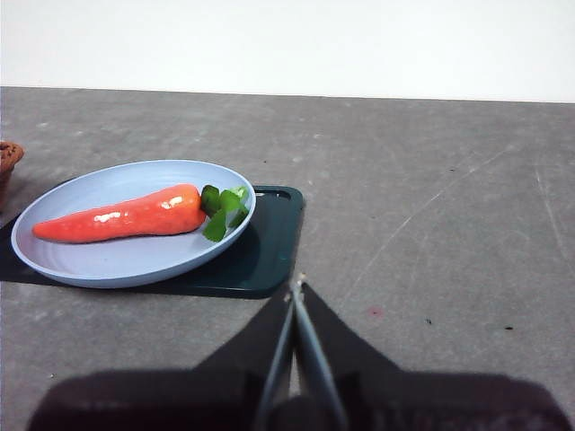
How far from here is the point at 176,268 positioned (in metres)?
0.288

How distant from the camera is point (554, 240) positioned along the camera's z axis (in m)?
0.356

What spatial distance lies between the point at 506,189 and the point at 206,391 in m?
0.449

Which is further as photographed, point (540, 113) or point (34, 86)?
point (34, 86)

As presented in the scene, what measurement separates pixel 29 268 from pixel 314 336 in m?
0.310

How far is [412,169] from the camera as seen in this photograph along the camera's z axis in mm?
475

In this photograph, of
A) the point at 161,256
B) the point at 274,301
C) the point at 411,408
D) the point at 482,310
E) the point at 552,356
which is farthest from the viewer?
the point at 161,256

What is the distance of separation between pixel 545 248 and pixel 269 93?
0.529m

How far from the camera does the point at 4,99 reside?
0.714m

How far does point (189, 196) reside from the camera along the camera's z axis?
0.339 m

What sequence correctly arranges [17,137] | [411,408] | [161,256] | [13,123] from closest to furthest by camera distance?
[411,408]
[161,256]
[17,137]
[13,123]

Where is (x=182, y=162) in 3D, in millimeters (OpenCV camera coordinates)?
(-117, -54, 424)

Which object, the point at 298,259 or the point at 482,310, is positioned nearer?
the point at 482,310

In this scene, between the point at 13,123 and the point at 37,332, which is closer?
the point at 37,332

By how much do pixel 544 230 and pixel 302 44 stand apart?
48.8 centimetres

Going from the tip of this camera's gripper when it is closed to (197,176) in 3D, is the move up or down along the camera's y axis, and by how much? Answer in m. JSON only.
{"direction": "up", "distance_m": 0.068}

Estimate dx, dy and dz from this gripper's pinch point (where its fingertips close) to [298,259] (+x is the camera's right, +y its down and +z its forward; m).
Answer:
(0.002, 0.008, 0.213)

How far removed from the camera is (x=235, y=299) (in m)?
0.298

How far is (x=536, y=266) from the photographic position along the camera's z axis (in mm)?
327

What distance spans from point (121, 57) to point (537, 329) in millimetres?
755

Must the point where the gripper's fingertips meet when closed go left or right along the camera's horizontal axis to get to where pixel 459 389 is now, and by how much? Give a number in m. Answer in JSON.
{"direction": "right", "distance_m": 0.021}

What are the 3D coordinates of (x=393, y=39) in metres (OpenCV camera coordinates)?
(0.161, -0.286, 0.666)

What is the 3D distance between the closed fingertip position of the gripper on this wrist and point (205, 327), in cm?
17.2

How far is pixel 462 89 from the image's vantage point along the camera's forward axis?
2.279 feet

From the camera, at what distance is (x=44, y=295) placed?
0.301 m

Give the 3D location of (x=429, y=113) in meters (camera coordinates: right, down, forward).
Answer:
(0.212, -0.159, 0.642)

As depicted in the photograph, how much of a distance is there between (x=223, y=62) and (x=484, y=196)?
0.505 metres
